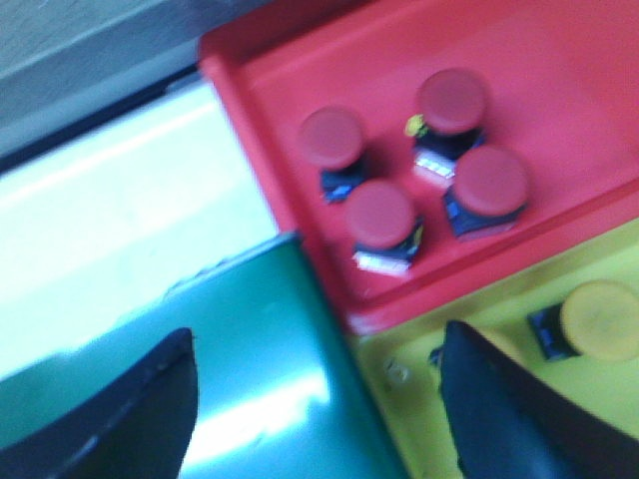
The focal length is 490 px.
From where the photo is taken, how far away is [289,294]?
0.855ft

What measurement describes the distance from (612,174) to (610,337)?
0.134 meters

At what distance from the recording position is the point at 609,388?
0.942 feet

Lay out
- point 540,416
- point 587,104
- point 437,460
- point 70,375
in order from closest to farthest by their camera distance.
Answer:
point 540,416, point 70,375, point 437,460, point 587,104

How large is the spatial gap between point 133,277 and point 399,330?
192mm

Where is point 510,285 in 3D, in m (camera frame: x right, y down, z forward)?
(0.117, 0.035, 0.299)

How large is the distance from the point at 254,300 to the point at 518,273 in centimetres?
15.4

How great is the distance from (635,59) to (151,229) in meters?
0.355

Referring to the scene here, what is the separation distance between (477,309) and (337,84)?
188mm

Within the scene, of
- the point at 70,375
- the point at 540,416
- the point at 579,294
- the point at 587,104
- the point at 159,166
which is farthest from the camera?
the point at 159,166

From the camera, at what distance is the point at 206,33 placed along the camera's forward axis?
338mm

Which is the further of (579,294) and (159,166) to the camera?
(159,166)

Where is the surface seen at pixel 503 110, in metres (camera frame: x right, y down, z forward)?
(0.128, -0.080, 0.338)

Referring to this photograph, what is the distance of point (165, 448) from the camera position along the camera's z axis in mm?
94

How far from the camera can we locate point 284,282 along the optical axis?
10.34 inches

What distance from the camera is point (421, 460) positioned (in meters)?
0.292

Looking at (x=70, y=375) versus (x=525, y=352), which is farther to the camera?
(x=525, y=352)

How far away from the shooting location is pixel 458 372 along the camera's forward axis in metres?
0.103

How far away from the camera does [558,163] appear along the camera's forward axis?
0.323 metres

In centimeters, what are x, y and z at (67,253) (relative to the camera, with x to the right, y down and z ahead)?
(-18.5, 1.9, 36.8)

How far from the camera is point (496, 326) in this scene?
1.001 feet

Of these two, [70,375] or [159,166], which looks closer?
[70,375]

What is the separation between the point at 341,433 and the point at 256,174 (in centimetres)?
17.0
